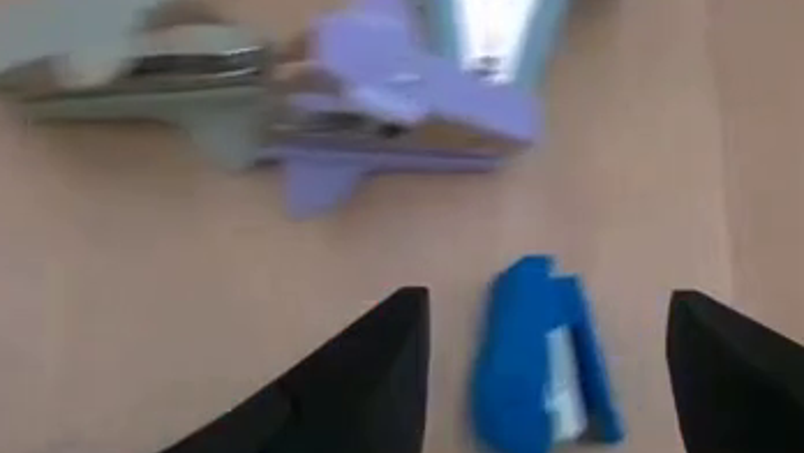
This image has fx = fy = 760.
### Would the small blue stapler make it through a 40 millimeters-wide passage? Format: JSON
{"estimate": true}

### From this vantage point, how far off is the small blue stapler, in millimetres? Format: JSON
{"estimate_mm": 142}

